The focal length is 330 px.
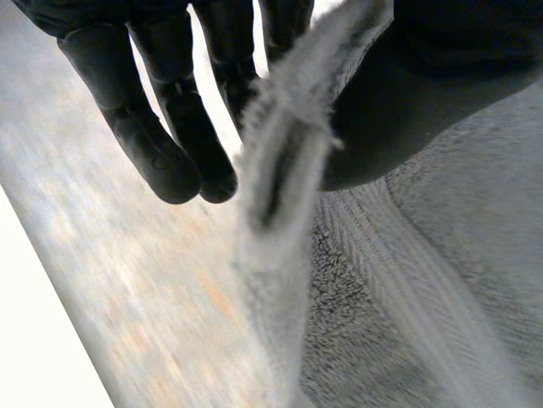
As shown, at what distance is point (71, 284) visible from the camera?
58.4 cm

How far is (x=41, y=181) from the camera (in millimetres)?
665

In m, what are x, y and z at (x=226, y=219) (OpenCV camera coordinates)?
(-0.081, 0.023, 0.599)

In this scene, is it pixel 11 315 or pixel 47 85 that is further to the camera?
pixel 47 85

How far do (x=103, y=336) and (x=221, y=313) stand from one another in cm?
20.2

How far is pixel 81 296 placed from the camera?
574 mm

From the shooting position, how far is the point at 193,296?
1.822 ft

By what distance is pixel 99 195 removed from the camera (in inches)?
25.26

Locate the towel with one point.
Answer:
[441, 281]

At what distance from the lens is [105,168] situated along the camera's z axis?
662 millimetres

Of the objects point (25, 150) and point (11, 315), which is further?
point (25, 150)

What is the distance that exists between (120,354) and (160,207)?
0.838ft

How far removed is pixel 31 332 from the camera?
0.522 metres

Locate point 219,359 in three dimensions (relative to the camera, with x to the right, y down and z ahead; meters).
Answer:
(-0.082, 0.237, 0.515)

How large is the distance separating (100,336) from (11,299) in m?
0.157

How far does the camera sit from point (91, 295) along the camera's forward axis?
573 millimetres

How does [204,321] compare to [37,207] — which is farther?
[37,207]

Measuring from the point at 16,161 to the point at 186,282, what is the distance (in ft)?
1.510
